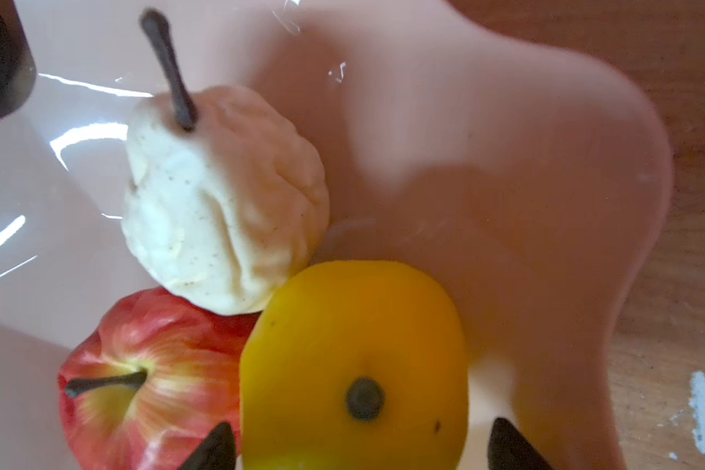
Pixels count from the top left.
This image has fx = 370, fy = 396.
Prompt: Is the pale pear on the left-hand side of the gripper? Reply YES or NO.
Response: YES

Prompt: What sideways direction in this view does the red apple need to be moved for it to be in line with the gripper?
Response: right

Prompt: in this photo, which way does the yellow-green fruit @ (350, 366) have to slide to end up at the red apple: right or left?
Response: left

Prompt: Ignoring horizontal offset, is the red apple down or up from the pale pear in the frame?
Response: down

